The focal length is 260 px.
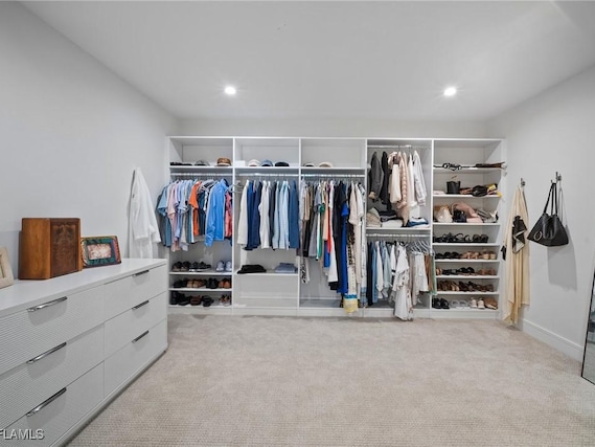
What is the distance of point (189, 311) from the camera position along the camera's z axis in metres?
3.29

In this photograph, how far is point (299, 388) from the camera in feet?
6.00

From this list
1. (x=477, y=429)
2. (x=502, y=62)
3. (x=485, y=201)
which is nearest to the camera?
(x=477, y=429)

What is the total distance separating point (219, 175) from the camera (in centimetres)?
345

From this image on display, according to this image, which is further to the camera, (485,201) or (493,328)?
(485,201)

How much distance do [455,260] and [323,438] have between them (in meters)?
2.55

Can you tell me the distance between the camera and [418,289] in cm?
302

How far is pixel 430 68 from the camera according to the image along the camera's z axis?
2186 mm

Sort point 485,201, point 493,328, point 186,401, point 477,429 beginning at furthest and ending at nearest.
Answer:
point 485,201 → point 493,328 → point 186,401 → point 477,429

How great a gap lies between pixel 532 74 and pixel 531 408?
2.66 m

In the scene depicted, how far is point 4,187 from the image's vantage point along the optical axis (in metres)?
1.59

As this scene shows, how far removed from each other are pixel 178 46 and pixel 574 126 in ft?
11.3

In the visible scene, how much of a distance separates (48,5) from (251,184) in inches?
79.0

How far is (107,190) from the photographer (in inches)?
93.5

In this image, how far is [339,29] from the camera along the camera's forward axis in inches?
69.2

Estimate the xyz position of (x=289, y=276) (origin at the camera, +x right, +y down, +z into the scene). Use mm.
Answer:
(-95, 660, 3197)

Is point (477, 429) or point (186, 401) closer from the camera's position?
point (477, 429)

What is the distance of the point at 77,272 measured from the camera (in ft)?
5.95

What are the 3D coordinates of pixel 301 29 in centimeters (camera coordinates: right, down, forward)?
(3, -133, 178)

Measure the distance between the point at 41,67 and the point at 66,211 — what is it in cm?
98

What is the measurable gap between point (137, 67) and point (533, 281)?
14.3ft

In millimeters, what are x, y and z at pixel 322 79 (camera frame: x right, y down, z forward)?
(241, -1350, 2409)
